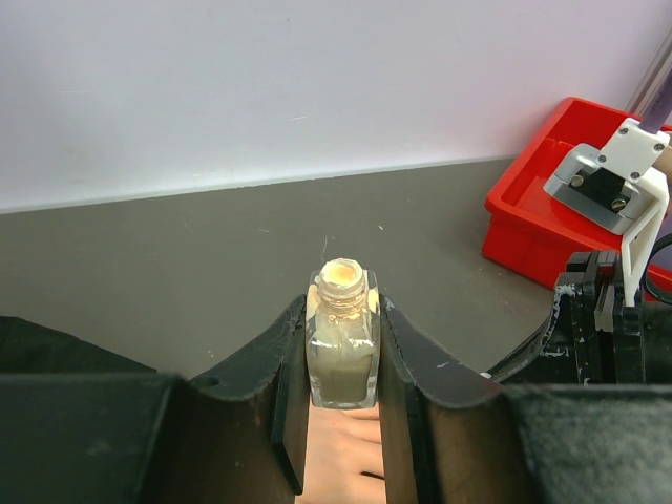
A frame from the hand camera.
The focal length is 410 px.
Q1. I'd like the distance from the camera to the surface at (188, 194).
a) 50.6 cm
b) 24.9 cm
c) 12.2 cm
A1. a) 50.6 cm

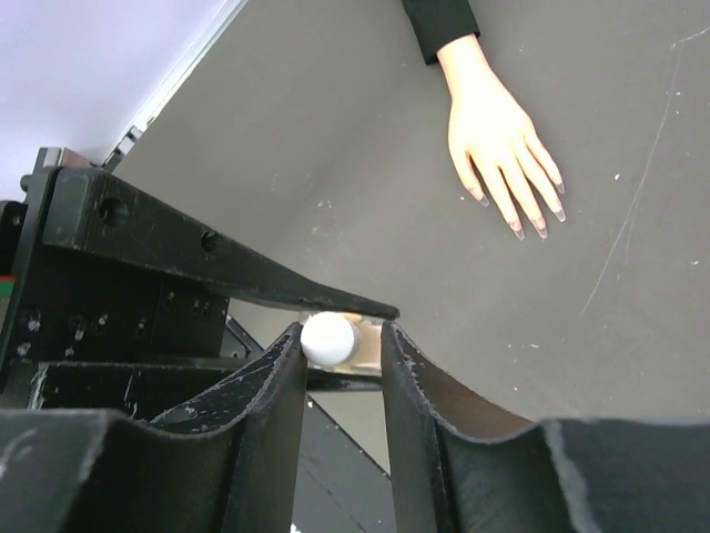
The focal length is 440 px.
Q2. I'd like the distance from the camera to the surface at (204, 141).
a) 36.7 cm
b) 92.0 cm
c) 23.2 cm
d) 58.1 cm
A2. d) 58.1 cm

